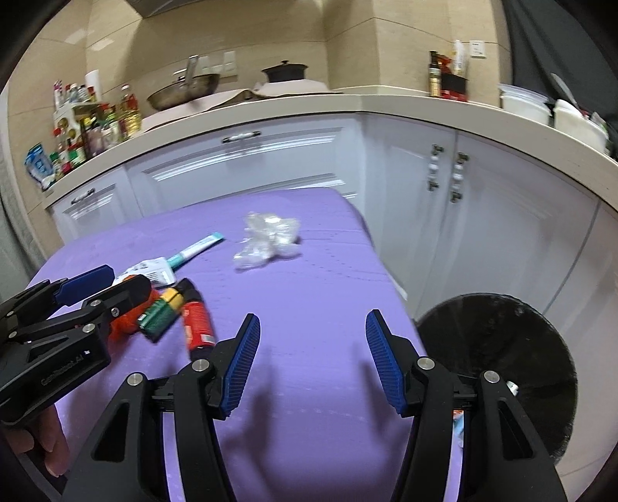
<question>How much distance separates the camera from point 397,263? (Unit: cm)</question>
<answer>In camera coordinates, point 397,263 has a depth of 81.5cm.</answer>
<question>Taking depth into account, what's the distance between the black trash bin near 498,348 and point 282,314? (Unit: cm)
It may not be in the frame, in which case answer 'n/a'.</question>
<answer>The distance of the black trash bin near 498,348 from point 282,314 is about 35.2cm.</answer>
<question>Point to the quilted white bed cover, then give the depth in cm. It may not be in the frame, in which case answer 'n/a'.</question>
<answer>n/a</answer>
